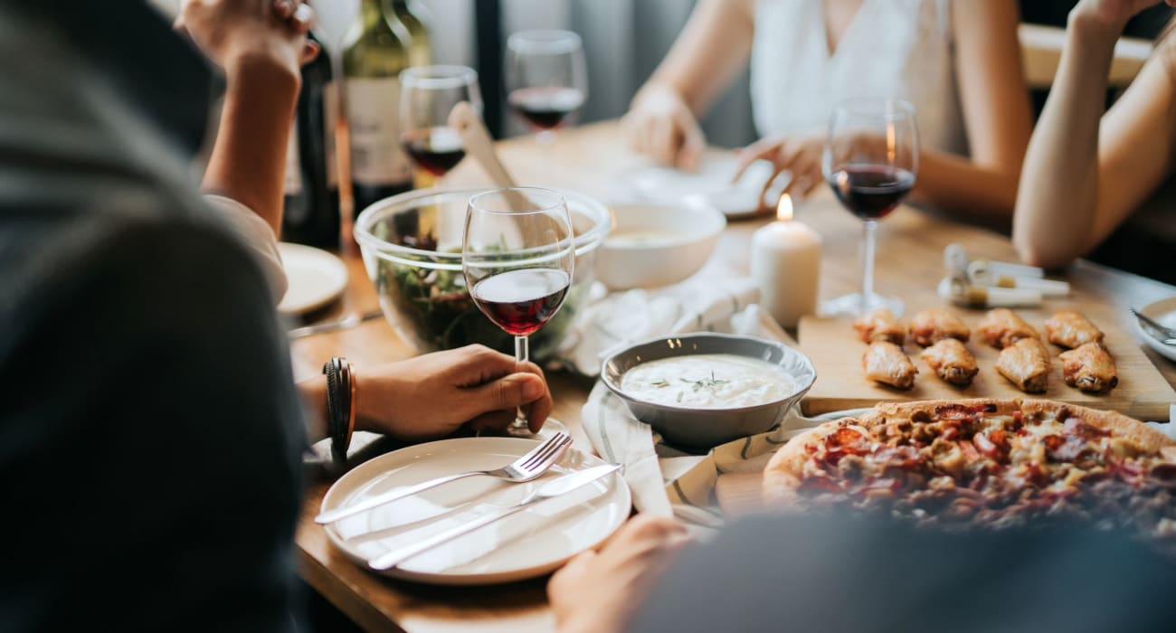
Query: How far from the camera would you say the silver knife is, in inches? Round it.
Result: 44 in
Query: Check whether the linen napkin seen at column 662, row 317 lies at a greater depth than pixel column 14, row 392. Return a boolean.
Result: True
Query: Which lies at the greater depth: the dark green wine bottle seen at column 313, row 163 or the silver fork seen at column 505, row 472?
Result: The dark green wine bottle
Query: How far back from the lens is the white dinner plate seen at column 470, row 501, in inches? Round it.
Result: 46 in
